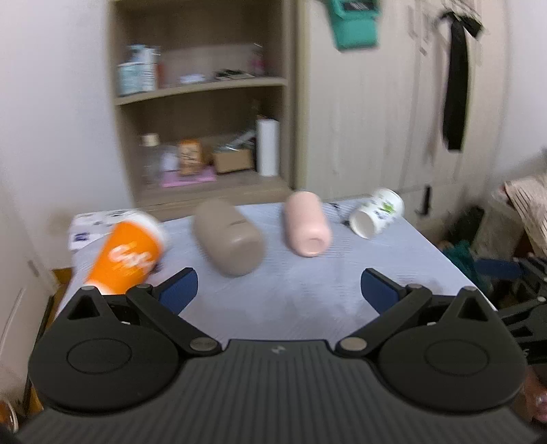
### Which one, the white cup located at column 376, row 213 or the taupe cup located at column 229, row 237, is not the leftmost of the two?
the white cup

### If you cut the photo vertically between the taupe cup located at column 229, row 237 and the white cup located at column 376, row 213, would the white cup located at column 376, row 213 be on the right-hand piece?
yes

